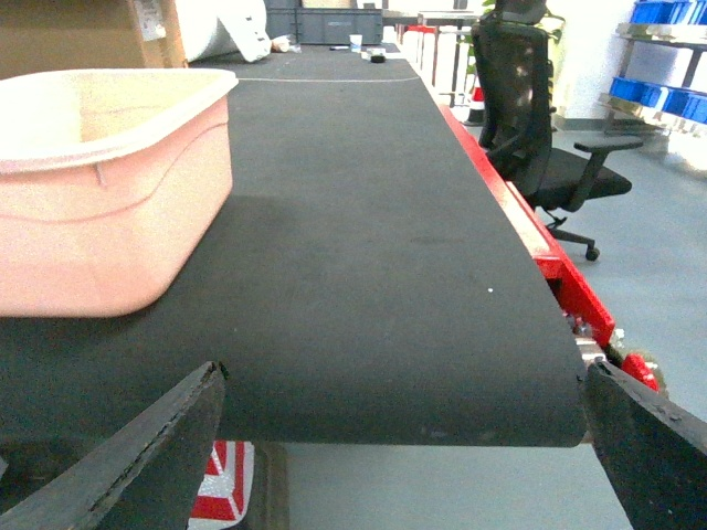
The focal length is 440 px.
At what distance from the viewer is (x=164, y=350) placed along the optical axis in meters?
0.336

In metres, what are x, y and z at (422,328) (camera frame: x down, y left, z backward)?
(0.043, -0.051, -0.357)

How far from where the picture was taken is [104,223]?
295 mm

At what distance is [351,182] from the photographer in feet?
2.111

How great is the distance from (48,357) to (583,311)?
1.451ft

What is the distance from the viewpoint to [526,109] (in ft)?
5.053

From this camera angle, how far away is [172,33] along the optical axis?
1.265 metres

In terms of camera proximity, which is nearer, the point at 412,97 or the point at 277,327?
the point at 277,327

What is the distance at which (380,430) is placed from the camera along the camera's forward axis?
324 mm

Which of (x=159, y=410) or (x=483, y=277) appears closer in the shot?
(x=159, y=410)

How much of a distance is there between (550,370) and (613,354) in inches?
2.56

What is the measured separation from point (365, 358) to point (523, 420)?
123 mm

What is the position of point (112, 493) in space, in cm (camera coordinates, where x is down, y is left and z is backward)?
(3.3, 3.7, -6.6)

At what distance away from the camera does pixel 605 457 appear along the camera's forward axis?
0.091m

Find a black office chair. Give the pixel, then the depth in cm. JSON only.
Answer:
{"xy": [542, 142], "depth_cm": 157.9}

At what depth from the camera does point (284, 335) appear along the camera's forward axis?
13.81 inches

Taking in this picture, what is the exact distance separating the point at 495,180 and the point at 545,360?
15.36 inches

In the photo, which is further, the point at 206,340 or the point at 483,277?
the point at 483,277
